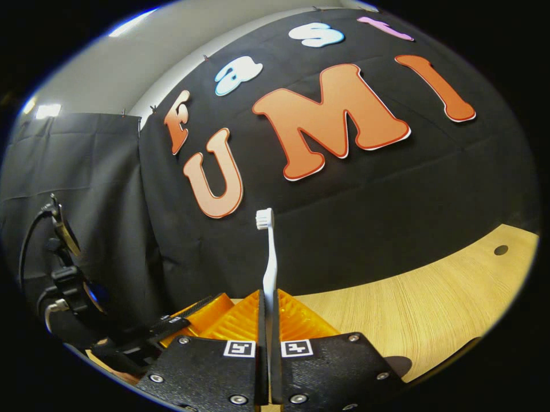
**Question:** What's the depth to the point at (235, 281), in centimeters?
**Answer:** Approx. 66.4 centimeters

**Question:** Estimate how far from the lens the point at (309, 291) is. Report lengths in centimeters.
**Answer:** Approx. 55.4 centimeters

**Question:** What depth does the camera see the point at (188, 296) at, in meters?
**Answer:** Approx. 0.766 meters

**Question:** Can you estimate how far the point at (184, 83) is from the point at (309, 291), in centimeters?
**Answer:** Approx. 132.2 centimeters

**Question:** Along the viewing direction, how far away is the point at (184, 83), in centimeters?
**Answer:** Approx. 73.8 centimeters

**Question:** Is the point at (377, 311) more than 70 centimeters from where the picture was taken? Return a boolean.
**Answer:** False

